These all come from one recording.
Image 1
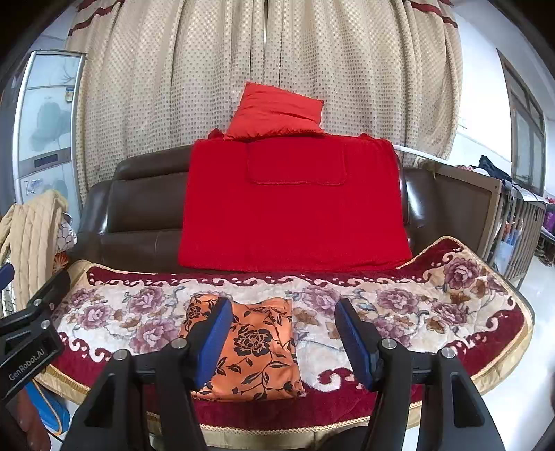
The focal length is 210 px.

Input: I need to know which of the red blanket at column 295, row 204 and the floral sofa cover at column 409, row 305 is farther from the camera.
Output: The red blanket.
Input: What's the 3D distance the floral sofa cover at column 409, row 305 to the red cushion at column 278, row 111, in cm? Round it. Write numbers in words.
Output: Eighty-six centimetres.
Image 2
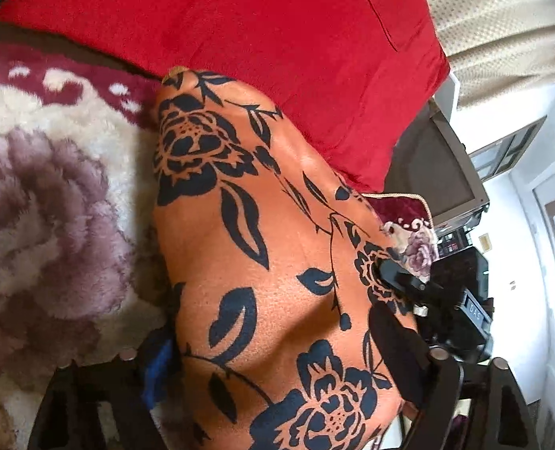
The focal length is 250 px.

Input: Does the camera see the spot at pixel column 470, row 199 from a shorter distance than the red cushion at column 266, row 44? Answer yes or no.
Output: No.
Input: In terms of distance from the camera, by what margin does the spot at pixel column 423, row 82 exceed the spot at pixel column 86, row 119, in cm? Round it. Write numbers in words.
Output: Thirty-eight centimetres.
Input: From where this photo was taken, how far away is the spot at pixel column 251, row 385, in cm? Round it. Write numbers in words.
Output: Seven centimetres.
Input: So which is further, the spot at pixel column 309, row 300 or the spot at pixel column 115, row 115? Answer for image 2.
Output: The spot at pixel column 115, row 115.
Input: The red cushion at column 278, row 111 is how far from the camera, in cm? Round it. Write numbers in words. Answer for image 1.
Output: Seventy-eight centimetres.
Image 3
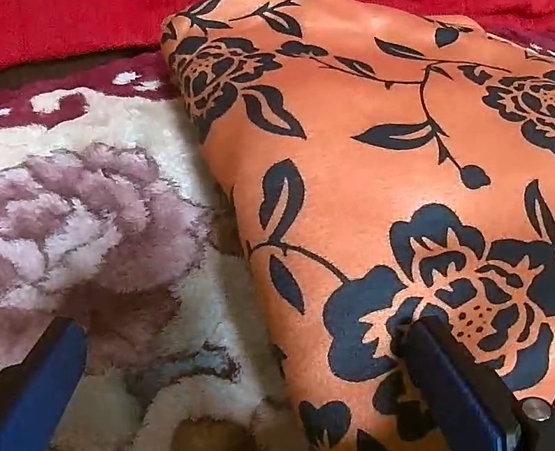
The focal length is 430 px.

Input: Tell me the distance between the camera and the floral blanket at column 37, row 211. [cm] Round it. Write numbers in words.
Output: Eighteen centimetres.
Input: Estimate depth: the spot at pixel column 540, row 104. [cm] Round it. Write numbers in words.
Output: Seventeen centimetres.
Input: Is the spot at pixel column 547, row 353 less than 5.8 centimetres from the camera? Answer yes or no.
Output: No.
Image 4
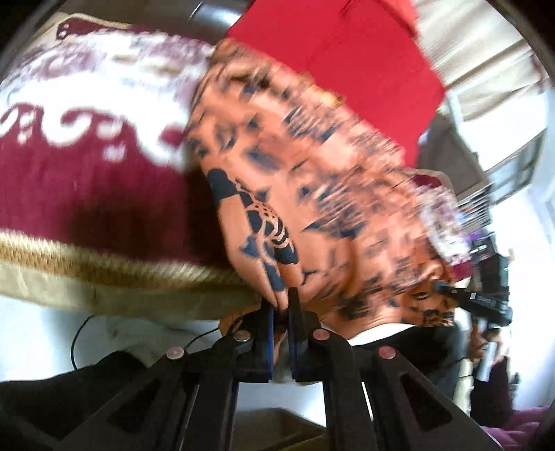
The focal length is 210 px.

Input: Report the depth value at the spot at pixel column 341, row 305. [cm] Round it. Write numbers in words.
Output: Fifteen centimetres.
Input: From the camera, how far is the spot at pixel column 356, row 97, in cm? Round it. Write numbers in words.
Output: Forty-seven centimetres.
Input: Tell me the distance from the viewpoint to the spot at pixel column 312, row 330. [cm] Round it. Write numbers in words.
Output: Eight centimetres.
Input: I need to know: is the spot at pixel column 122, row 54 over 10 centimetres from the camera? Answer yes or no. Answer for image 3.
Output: Yes.
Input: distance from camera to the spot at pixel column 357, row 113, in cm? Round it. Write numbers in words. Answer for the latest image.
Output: Fifty centimetres.
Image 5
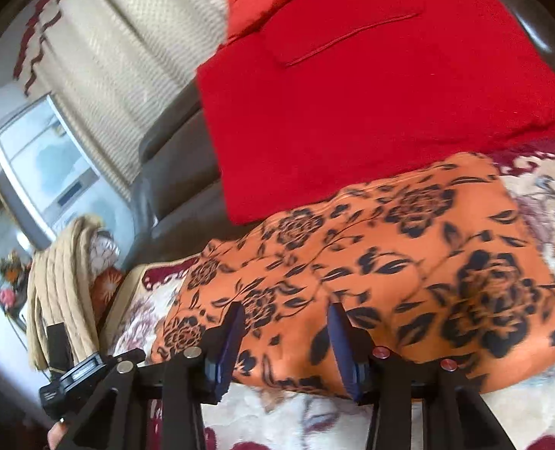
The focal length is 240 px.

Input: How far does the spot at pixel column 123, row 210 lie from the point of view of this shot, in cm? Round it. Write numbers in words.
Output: One hundred seven centimetres.
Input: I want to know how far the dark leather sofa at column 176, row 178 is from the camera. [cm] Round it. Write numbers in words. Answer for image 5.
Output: Sixty-seven centimetres.
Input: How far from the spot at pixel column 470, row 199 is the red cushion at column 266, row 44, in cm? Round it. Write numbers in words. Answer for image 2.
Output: Eighty-seven centimetres.
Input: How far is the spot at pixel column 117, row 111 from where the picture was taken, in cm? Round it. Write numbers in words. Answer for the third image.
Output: Twenty-three centimetres.
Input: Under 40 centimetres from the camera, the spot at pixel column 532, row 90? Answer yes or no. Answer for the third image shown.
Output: Yes.
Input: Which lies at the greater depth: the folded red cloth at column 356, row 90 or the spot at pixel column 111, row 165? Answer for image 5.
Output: The spot at pixel column 111, row 165.
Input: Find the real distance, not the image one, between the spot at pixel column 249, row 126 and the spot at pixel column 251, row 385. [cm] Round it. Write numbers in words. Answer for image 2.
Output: Fourteen centimetres.
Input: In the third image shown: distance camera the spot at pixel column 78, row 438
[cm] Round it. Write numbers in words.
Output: Thirteen centimetres.
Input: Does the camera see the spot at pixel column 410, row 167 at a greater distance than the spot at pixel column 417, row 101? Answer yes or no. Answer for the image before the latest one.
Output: Yes.
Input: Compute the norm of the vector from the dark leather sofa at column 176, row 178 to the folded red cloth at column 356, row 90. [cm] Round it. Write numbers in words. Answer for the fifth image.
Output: Fifty-six centimetres.
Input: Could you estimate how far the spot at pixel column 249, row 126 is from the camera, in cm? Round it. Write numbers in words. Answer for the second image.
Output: Fifteen centimetres.
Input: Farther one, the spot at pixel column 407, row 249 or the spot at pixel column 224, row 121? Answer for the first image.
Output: The spot at pixel column 224, row 121.
